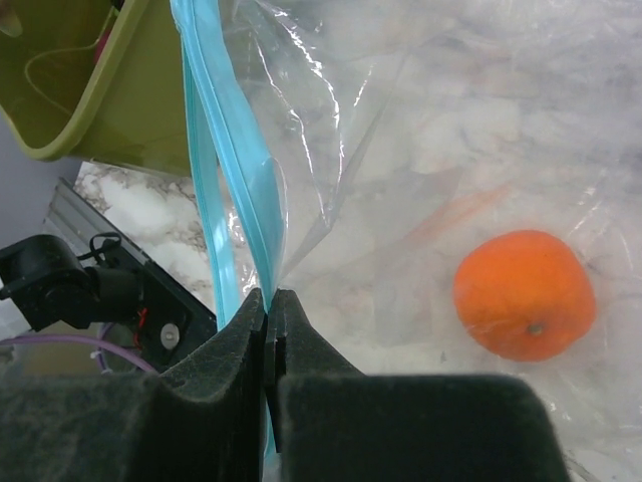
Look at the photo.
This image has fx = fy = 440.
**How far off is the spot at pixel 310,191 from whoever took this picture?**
388 millimeters

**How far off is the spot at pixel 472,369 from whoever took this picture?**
302 millimeters

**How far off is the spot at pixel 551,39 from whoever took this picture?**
303 millimeters

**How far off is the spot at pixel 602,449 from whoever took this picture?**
258 millimeters

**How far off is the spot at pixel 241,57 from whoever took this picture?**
404 millimeters

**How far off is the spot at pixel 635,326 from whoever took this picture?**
258 millimeters

